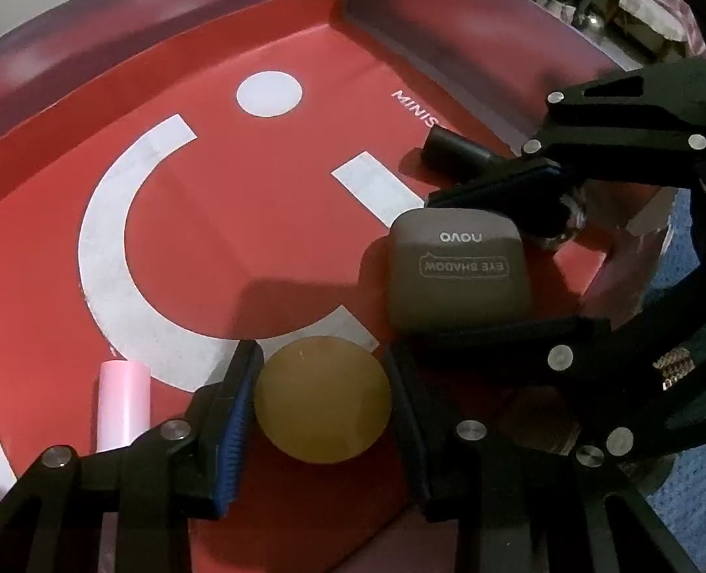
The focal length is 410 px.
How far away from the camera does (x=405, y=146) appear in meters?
0.175

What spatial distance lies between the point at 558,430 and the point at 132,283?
0.149 m

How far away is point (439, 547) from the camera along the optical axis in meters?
0.095

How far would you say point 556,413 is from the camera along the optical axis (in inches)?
4.34

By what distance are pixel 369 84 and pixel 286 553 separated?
0.671ft

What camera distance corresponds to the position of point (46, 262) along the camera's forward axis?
0.418 ft

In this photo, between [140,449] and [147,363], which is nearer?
[140,449]

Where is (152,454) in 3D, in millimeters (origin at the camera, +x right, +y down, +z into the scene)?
(-38, 34, 68)

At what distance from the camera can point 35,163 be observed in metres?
0.136

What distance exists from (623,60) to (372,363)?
2.682 meters

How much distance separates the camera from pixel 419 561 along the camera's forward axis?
3.66 inches

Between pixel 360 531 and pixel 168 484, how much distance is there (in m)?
0.070

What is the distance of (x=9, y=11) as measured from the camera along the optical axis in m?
0.567

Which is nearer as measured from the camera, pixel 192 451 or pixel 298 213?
pixel 192 451

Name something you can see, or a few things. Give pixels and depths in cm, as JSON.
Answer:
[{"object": "box", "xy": [16, 199], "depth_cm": 13.3}, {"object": "tan round disc", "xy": [322, 399], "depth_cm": 10.5}, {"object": "pink tube", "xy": [122, 405], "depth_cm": 10.0}]

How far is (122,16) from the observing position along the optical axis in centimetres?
12.8

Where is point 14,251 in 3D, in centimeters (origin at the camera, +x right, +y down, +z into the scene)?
(-14.1, -1.1, 12.6)

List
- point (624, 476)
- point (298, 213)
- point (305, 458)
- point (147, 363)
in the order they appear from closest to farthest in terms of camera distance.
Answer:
point (624, 476)
point (305, 458)
point (147, 363)
point (298, 213)
